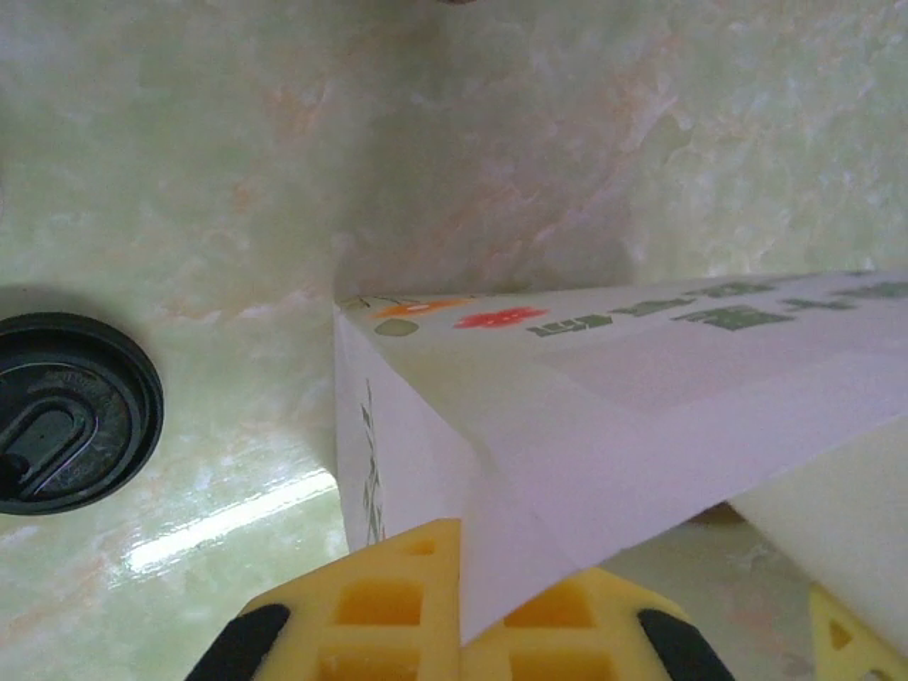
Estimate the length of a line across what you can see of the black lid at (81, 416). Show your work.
True size ≈ 8.6 cm
Edge pixels: (81, 317), (81, 505)
Size in pixels = 505 - 317 = 188 px
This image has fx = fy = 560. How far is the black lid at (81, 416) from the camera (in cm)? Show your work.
Distance = focal length * true size / size in pixels = 560 * 8.6 / 188 = 25.6 cm
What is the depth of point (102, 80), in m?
0.245
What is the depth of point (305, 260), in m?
0.294
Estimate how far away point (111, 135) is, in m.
0.250
